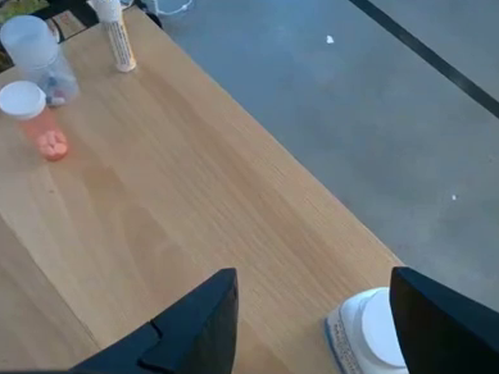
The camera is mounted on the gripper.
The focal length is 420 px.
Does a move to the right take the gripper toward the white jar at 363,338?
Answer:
yep
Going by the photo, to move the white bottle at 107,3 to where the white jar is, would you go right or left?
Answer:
right
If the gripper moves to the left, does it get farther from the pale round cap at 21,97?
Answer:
nope
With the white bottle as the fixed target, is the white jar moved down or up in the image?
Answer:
up
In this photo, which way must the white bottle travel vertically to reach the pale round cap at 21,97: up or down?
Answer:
down
